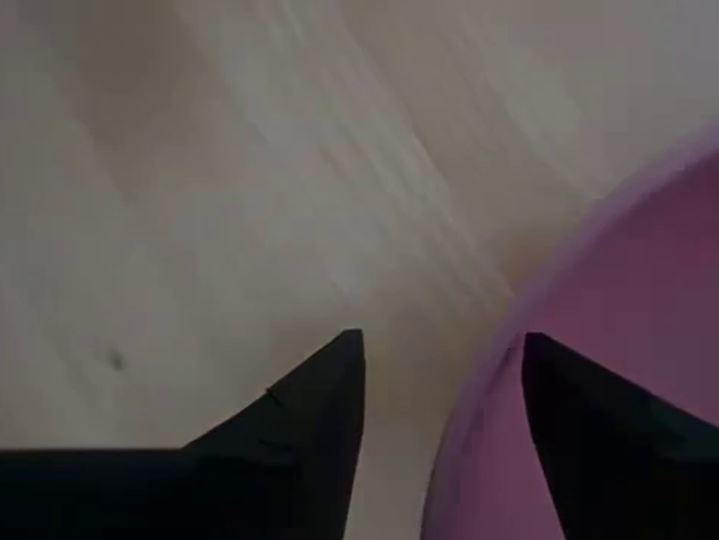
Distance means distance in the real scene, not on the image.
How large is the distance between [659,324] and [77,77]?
0.627 ft

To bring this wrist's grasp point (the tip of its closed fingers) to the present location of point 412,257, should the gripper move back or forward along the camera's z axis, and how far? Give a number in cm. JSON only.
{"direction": "forward", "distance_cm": 3.5}

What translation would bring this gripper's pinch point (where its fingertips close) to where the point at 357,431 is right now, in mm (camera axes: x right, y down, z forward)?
(-18, 13, -12)

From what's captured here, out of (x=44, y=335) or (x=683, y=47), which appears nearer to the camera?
(x=683, y=47)

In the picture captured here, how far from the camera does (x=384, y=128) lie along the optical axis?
145 mm

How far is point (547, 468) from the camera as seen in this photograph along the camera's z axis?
0.283ft

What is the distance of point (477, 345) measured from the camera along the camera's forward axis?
0.458ft

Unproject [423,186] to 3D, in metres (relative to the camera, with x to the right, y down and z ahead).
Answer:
(0.019, -0.025, 0.143)

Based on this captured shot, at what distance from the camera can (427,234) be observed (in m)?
0.14

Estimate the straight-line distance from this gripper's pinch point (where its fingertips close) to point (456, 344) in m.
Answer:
0.03

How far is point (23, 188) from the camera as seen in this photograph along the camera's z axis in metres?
0.16

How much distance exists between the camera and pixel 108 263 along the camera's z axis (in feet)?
0.51

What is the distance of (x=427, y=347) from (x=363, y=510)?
5.2cm

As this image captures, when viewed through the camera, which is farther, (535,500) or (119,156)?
(119,156)

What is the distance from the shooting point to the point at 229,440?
6.3cm

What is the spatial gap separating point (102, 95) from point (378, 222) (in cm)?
9.5

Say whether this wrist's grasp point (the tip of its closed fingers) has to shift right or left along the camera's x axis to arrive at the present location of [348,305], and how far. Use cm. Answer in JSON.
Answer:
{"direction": "left", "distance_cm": 2.1}

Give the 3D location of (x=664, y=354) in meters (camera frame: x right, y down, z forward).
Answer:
(0.087, 0.024, 0.131)

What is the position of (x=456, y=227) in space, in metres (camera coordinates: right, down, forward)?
(0.029, -0.012, 0.141)

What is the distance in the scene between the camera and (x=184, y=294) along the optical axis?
15.1 cm

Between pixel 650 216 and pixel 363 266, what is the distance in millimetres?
84

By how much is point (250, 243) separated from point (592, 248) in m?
0.10

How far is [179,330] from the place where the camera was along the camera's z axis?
15.1 centimetres
